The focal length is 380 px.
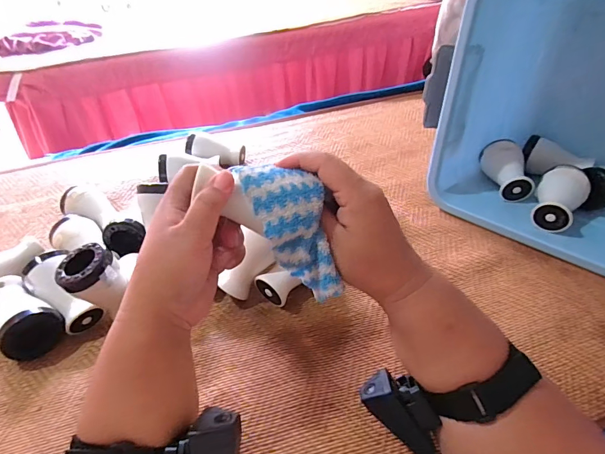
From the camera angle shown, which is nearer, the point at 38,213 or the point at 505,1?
the point at 505,1

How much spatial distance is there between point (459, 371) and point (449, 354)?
0.54 inches

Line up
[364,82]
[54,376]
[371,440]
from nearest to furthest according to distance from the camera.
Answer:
[371,440] < [54,376] < [364,82]

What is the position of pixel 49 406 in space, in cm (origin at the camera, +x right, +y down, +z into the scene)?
(-23.9, 16.9, 35.7)

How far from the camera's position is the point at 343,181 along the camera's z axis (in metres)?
0.288

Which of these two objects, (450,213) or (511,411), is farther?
(450,213)

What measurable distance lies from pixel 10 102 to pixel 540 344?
53.59 inches

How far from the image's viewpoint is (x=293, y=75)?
1.295 metres

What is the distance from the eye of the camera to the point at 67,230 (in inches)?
19.35

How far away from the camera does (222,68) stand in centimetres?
123.9

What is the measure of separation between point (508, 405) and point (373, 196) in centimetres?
17.7

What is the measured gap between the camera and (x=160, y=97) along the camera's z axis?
120.9 centimetres

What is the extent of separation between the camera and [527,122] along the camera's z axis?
63.0 centimetres

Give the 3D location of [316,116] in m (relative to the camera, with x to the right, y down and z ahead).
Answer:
(0.029, -0.225, 0.785)

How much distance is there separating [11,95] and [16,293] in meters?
0.919

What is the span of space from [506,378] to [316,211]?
0.185 meters

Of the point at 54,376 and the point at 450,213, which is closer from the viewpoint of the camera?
the point at 54,376

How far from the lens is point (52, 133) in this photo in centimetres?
112.7

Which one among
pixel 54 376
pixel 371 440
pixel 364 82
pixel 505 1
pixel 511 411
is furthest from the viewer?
pixel 364 82

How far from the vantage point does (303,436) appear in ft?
1.091

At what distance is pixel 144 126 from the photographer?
4.053 ft

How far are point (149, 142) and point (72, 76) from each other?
1.798 ft

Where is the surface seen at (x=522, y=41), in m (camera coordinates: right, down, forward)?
(0.306, -0.258, 0.541)
